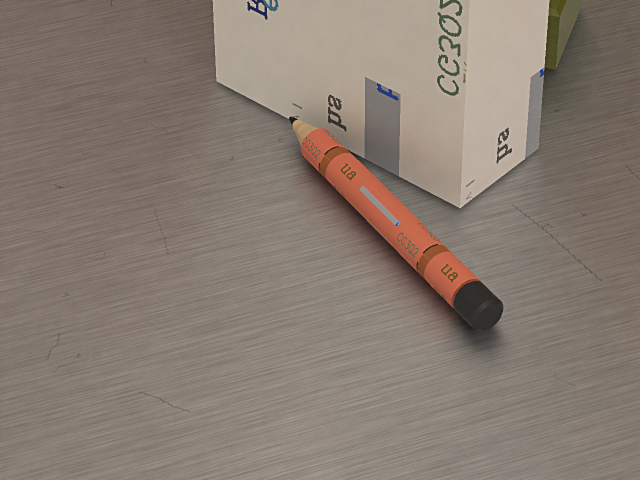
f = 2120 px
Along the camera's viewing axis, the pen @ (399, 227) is 59 centimetres out.
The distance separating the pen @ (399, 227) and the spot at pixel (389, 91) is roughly 4 centimetres.
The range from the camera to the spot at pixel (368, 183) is 60 centimetres.
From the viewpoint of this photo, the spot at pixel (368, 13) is 59 centimetres away.
